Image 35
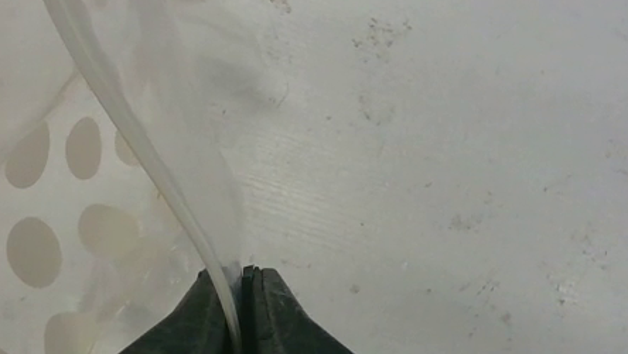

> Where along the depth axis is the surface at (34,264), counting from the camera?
14.5 in.
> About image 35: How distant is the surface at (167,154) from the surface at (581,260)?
10.2 in.
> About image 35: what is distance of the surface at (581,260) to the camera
15.1 in.
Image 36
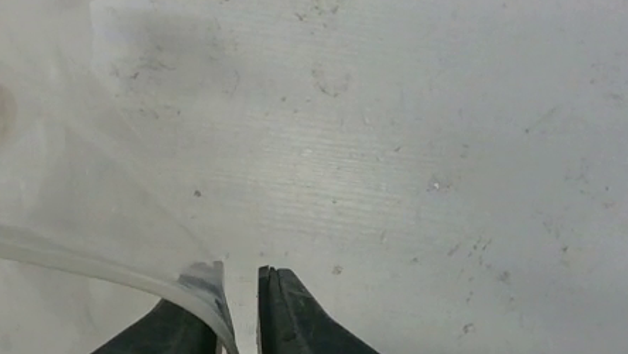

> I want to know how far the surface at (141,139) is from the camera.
14.7 in.
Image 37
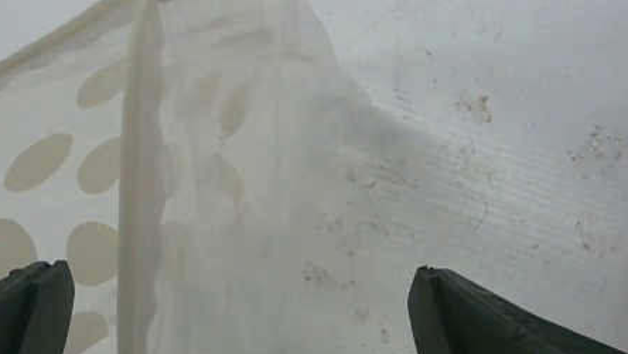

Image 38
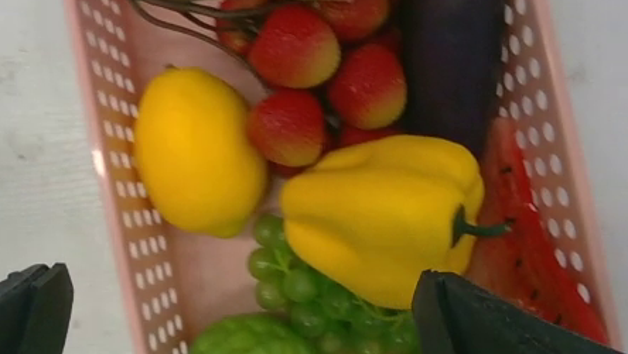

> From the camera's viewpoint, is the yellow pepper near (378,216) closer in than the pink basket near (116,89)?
Yes.
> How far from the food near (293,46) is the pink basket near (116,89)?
3.9 in.
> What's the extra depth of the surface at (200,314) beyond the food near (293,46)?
3.0 in.
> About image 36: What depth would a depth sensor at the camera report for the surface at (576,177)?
13.8 in.
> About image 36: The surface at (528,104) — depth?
14.1 in.
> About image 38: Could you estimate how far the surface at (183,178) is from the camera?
11.6 in.
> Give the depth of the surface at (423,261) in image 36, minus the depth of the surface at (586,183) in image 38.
3.0 in.
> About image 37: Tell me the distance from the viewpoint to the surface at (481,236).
13.7 in.
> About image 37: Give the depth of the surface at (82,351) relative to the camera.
16.5 in.
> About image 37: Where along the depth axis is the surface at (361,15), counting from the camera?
15.4 in.
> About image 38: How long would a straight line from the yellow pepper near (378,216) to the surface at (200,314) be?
5.7 in.
